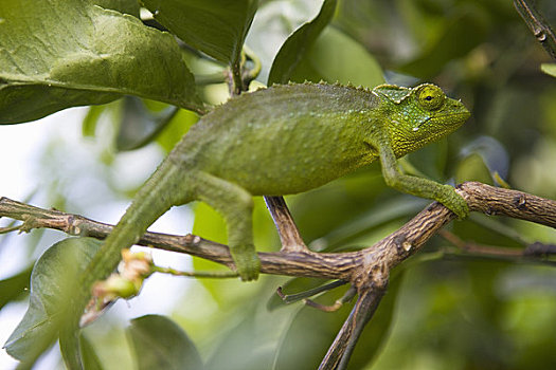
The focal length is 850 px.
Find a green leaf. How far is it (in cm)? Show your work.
Pixel: (50, 296)
Edges: (19, 359), (78, 238)
Size in the image = sqrt((78 - 19)**2 + (359 - 238)**2) = 135 px
Actual size ~ 4.8 cm
Depth = focal length * actual size / size in the image = 850 * 4.8 / 135 = 30.2 cm
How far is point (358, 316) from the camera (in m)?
0.298
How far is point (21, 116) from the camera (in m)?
0.322
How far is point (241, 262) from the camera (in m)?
0.293
